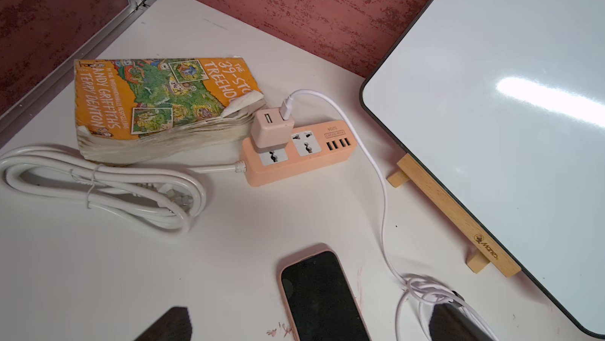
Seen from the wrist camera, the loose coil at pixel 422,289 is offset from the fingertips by 14.1 cm right.
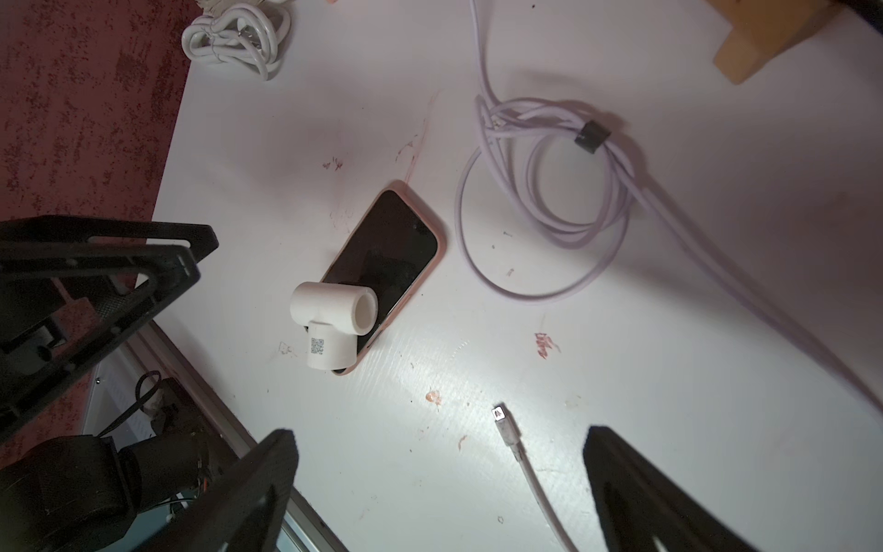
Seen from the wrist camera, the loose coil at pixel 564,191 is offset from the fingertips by 8.2 cm right.
